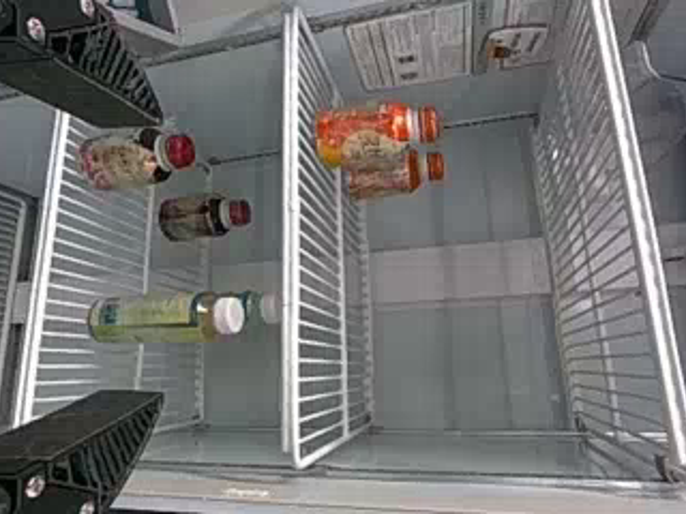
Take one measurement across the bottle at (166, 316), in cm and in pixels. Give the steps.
True size ≈ 5.1 cm
Edges: (166, 296), (166, 341)
Apparent size = 341 − 296 = 45 px
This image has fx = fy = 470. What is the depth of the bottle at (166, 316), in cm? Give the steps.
Distance from the camera = focal length × true size / apparent size = 470 × 5.1 / 45 = 53.3 cm
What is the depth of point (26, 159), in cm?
82.6
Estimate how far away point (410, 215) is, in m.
0.756
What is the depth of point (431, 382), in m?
0.695
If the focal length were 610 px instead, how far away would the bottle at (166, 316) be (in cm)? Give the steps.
Distance from the camera = focal length × true size / apparent size = 610 × 5.1 / 45 = 69.1 cm
